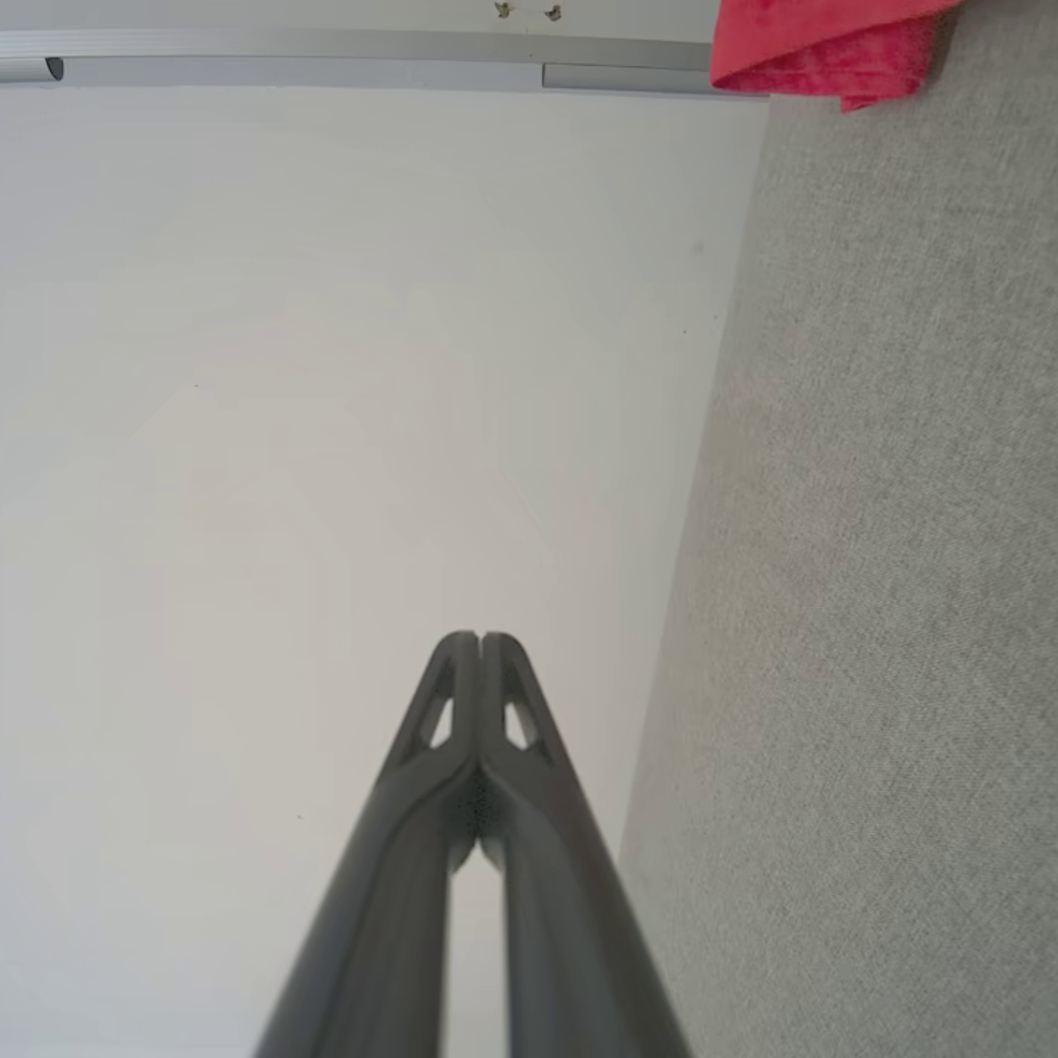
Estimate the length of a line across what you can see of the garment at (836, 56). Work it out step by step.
Real size ≈ 6.5 cm
Edges: (711, 56), (932, 56)
Apparent size = 932 - 711 = 221 px
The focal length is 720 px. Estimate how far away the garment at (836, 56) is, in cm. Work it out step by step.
Distance from the camera = focal length × real size / apparent size = 720 × 6.5 / 221 = 21.2 cm
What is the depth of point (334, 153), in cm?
50.8
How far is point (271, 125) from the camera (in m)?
0.495
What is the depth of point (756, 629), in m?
0.287
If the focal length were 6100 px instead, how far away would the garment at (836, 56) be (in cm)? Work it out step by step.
Distance from the camera = focal length × real size / apparent size = 6100 × 6.5 / 221 = 179.4 cm
